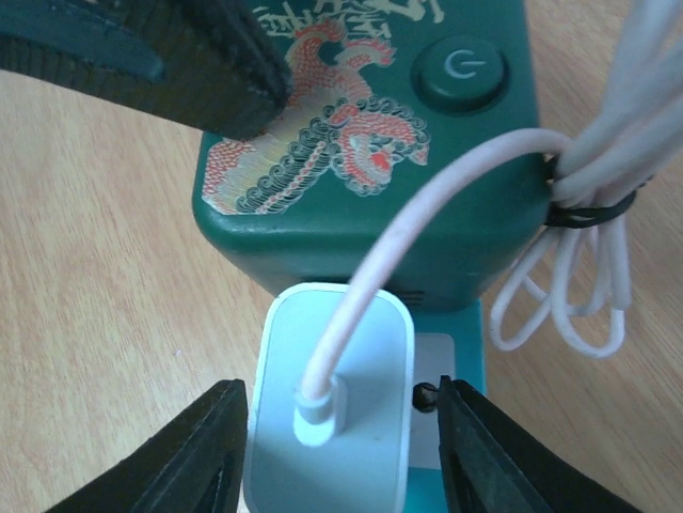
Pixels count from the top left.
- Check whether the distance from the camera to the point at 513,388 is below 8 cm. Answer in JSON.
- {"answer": false}
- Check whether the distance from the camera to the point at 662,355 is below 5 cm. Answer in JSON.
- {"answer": false}
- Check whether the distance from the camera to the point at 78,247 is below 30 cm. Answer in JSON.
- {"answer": true}
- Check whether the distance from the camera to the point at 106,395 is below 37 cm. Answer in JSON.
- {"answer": true}
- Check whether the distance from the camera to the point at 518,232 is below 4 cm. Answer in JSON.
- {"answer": false}
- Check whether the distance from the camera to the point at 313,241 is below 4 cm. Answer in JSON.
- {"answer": false}
